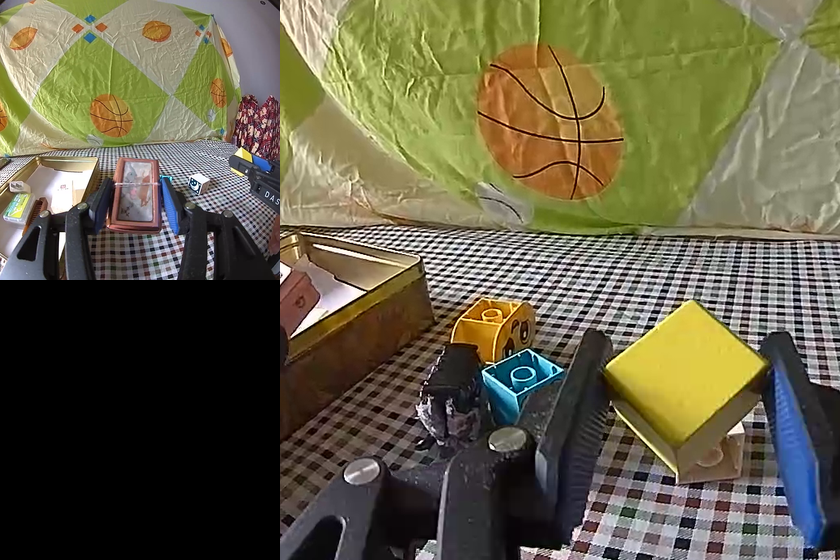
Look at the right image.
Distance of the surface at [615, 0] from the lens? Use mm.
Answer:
418
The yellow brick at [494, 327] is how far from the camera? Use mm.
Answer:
301
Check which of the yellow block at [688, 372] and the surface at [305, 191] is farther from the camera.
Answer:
surface at [305, 191]
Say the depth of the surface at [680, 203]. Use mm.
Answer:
487
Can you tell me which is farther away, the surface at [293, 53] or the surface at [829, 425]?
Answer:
surface at [293, 53]
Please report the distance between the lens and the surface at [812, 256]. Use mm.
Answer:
434
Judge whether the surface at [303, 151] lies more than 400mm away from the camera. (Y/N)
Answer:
Y
